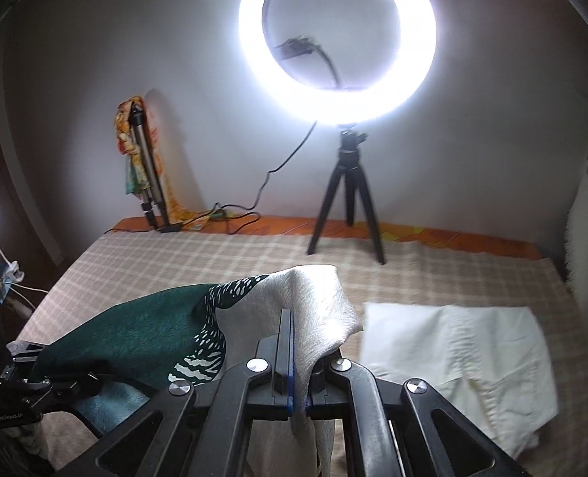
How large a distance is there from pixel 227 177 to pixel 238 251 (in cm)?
19.9

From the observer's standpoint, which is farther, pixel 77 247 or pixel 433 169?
pixel 77 247

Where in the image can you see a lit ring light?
(337, 47)

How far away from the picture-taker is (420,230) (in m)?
0.46

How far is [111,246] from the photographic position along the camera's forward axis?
51.7 centimetres

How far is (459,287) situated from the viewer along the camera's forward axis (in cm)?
33.9

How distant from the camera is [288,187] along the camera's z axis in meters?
0.51

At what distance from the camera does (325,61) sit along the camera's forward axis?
296 millimetres

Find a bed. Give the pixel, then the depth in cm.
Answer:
(136, 261), 45.3 cm

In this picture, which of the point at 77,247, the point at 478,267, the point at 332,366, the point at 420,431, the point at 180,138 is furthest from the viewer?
the point at 77,247

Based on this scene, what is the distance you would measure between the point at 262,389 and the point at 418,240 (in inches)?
17.62

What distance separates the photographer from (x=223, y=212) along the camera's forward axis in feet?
1.82

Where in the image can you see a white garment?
(456, 354)

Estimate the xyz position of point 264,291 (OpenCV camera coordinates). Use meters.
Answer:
(-0.017, 0.030, 0.137)

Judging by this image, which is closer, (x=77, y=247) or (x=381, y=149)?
(x=381, y=149)

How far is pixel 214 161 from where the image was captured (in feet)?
1.72

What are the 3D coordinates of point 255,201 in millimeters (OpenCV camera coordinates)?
(-86, -84, 558)

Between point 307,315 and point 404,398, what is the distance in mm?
54

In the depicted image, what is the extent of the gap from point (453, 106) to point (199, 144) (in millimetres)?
524

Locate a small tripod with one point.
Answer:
(349, 196)

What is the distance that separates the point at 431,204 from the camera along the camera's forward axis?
435 millimetres
